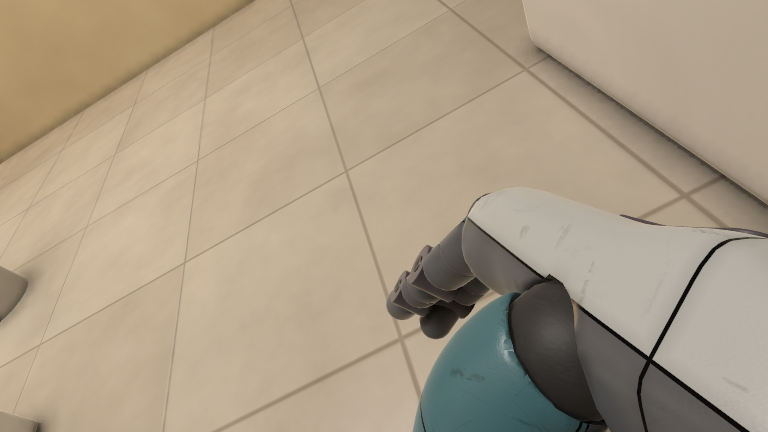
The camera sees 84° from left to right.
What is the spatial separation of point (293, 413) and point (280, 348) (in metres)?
0.081

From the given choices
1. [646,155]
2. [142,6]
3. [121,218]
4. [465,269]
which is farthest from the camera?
[142,6]

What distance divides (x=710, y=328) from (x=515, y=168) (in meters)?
0.460

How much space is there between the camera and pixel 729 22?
293 millimetres

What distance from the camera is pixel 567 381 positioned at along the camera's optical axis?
0.276ft

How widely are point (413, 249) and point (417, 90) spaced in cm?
32.1

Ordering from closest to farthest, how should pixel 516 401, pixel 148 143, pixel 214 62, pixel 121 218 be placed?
1. pixel 516 401
2. pixel 121 218
3. pixel 148 143
4. pixel 214 62

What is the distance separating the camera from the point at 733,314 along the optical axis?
0.063m

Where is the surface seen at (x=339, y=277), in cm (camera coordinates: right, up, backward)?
(-5.4, -7.5, -52.0)

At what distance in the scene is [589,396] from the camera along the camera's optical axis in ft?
0.275

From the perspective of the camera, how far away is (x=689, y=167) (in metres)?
0.411

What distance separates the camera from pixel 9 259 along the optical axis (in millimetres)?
1019

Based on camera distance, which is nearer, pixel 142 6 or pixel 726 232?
pixel 726 232

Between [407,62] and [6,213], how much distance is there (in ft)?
4.170

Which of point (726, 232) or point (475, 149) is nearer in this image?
point (726, 232)

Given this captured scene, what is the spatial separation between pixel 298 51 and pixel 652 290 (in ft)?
3.554

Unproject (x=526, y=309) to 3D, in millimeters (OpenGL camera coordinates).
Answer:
(31, -21, -94)

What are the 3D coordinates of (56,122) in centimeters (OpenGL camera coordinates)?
(-125.3, 35.8, -163.6)

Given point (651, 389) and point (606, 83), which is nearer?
point (651, 389)

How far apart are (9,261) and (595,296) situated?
1314mm

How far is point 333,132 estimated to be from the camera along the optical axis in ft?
2.414

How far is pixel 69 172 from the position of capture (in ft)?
4.045

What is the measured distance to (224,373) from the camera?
1.654 ft
